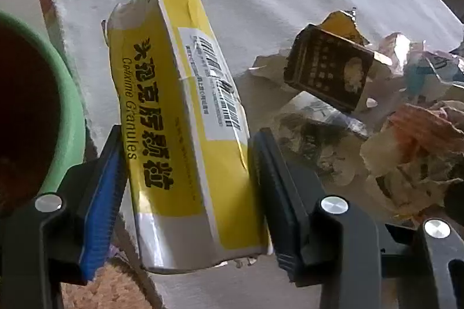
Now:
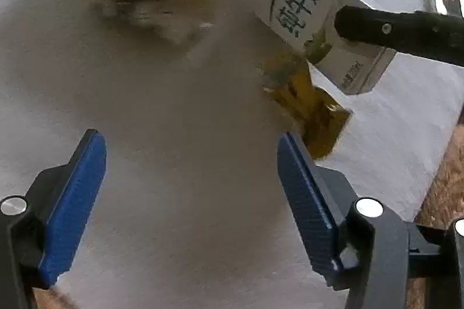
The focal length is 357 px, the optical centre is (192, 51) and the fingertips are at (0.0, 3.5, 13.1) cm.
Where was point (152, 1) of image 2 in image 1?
[331, 146]
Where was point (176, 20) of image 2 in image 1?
[346, 166]
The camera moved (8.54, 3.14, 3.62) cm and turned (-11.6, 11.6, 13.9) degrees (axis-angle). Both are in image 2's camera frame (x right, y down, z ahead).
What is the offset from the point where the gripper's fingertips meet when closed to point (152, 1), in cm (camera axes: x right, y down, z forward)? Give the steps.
Same point in image 1: (331, 146)
Lens distortion: too large to triangulate
Estimated depth ≈ 22.8 cm
Right of the camera = (x − centre x) × depth ÷ focal length = (152 − 192) × 22.8 ÷ 357 = -2.6 cm
Down from the camera = (y − centre y) × depth ÷ focal length = (1 − 51) × 22.8 ÷ 357 = -3.2 cm
Offset = (right, down, depth) − fingertips = (-2.6, -3.2, 22.8) − (0.0, 3.5, 13.1) = (-2.6, -6.7, 9.7) cm
If I closed now, would that point be between the fingertips? no
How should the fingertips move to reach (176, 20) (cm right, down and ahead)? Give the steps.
Same point in image 1: (346, 166)
Lens distortion: too large to triangulate
Estimated depth ≈ 23.0 cm
Right of the camera = (x − centre x) × depth ÷ focal length = (176 − 192) × 23.0 ÷ 357 = -1.0 cm
Down from the camera = (y − centre y) × depth ÷ focal length = (20 − 51) × 23.0 ÷ 357 = -2.0 cm
Offset = (right, down, depth) − fingertips = (-1.0, -2.0, 23.0) − (0.0, 3.5, 13.1) = (-1.0, -5.5, 9.9) cm
If I closed now, would that point be between the fingertips? no
